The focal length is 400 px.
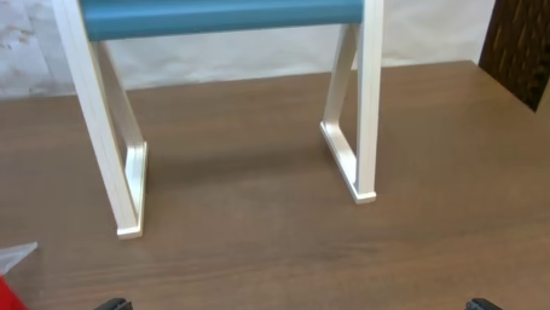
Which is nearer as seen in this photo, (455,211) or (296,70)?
(455,211)

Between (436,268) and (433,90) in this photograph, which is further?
(433,90)

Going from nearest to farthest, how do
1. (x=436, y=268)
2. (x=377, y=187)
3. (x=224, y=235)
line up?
(x=436, y=268)
(x=224, y=235)
(x=377, y=187)

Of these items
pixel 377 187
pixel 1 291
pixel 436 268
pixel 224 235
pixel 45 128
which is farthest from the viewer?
pixel 45 128

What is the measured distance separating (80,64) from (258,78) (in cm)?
40.2

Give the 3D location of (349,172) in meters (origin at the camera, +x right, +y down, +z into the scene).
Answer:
(0.100, 0.024, 0.518)

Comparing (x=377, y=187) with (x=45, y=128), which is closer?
(x=377, y=187)

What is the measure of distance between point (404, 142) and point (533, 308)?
285 millimetres

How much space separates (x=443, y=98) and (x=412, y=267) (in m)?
0.375

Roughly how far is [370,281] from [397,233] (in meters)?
0.078

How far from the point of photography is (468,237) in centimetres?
44.6

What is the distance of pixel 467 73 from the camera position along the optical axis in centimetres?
76.0

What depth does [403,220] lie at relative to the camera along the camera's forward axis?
47.0 centimetres

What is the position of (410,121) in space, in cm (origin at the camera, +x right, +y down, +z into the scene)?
(22.0, -5.3, 63.3)

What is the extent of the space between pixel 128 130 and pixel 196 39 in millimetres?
229

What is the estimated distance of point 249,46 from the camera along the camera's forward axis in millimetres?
710

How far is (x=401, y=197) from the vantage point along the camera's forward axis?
0.500m

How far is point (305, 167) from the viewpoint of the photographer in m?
0.549

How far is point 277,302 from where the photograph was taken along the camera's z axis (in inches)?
15.33

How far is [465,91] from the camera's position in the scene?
70.7 cm

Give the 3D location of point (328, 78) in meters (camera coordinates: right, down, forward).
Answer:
(0.100, -0.142, 0.743)

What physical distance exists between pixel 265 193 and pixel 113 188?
18.0 cm

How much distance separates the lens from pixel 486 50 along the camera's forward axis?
80.8cm
